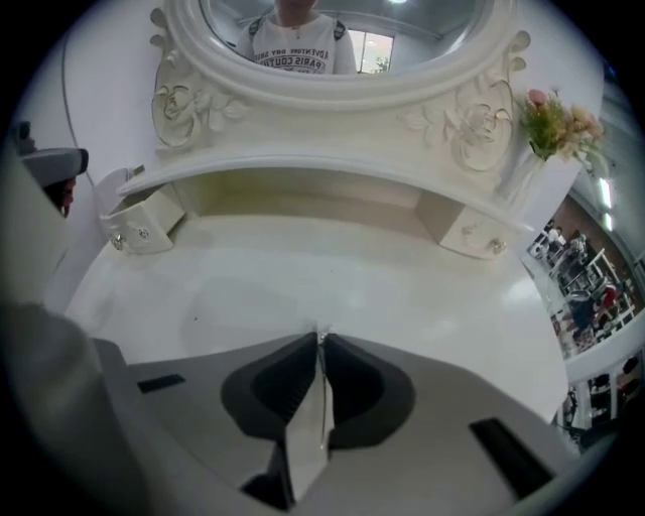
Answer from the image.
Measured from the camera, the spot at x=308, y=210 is 0.224 m away.
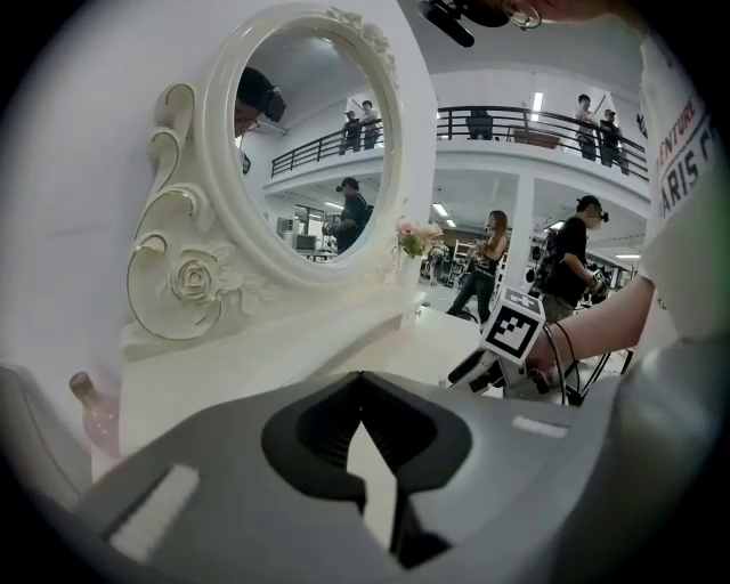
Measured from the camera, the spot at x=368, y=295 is 0.497 m away.
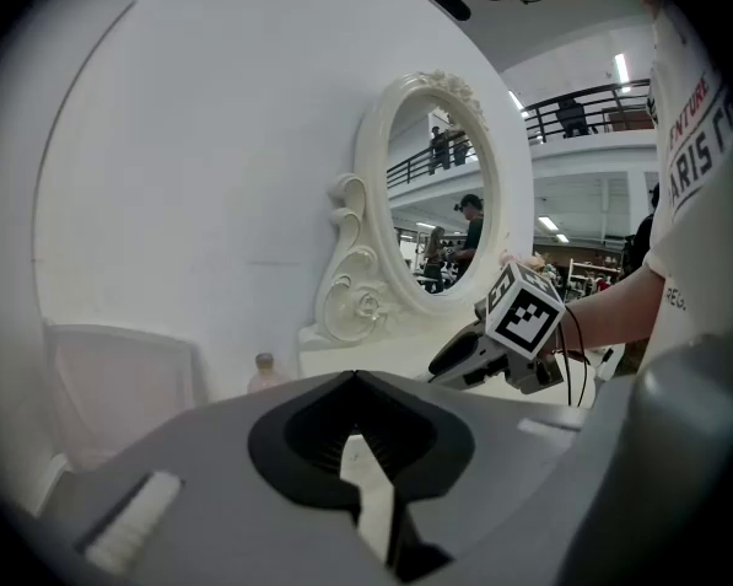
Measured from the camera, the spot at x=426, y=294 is 0.427 m away.
